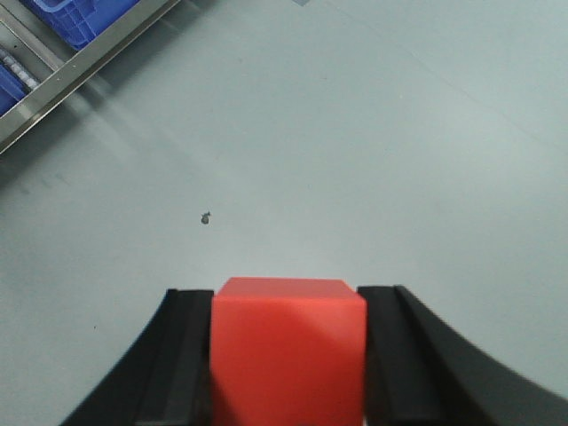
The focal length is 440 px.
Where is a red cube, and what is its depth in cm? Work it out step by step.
Position in the image: (288, 336)
Edge pixels: (211, 351), (364, 351)
Size in pixels = 364 - 211 = 153 px
Physical size ~ 3.1 cm
Distance = focal length * physical size / size in pixels = 440 * 3.1 / 153 = 8.9 cm
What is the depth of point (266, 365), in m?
0.091
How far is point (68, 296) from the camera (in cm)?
111.3
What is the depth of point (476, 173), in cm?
121.1
